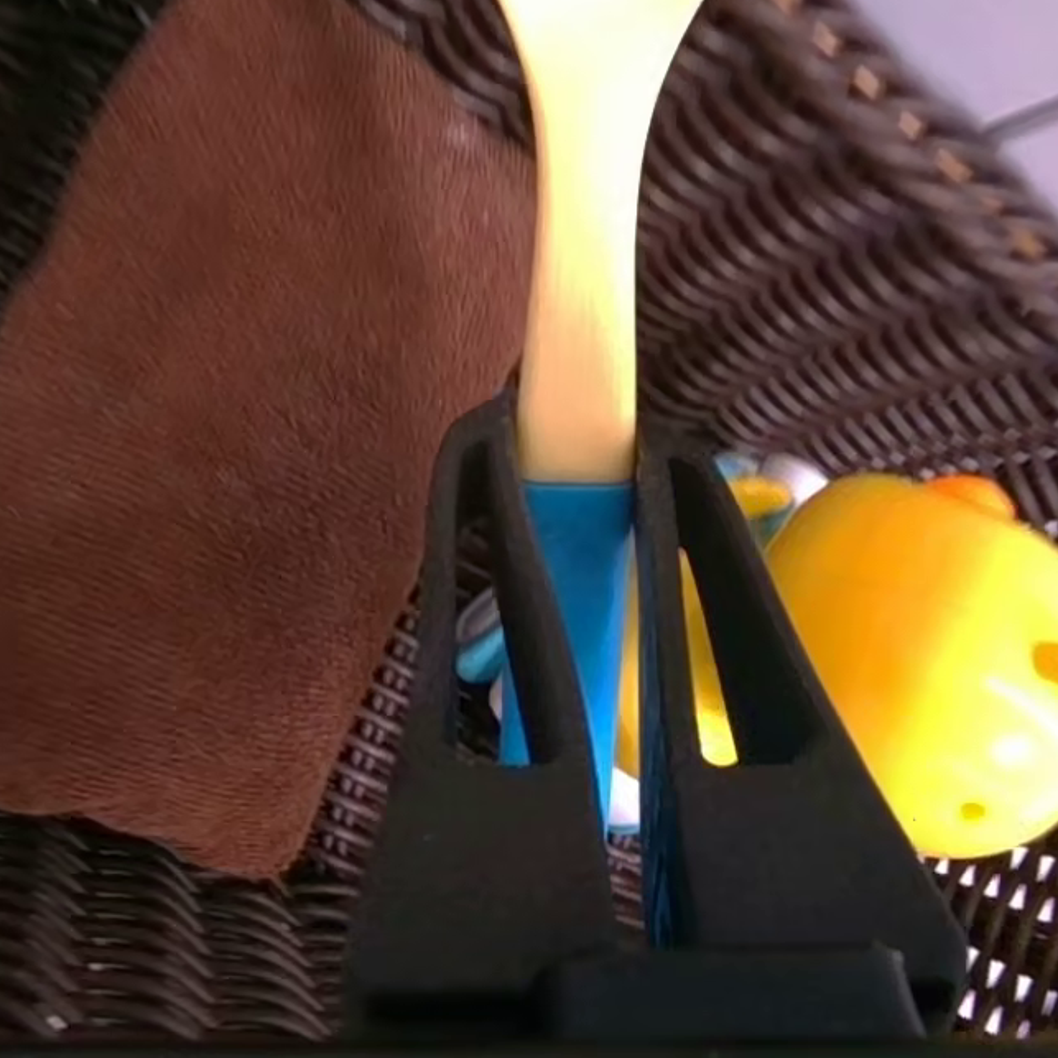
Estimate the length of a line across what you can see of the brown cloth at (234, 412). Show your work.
Actual size: about 12.4 cm
Edges: (29, 812), (416, 59)
Size in the image = sqrt((416 - 29)^2 + (812 - 59)^2) = 847 px
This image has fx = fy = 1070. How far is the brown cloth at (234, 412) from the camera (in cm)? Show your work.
Depth = focal length * actual size / size in the image = 1070 * 12.4 / 847 = 15.7 cm
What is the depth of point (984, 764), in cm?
14.2
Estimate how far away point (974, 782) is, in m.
0.143
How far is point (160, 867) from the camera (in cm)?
18.3
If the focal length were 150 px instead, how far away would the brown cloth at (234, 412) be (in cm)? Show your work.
Depth = focal length * actual size / size in the image = 150 * 12.4 / 847 = 2.2 cm
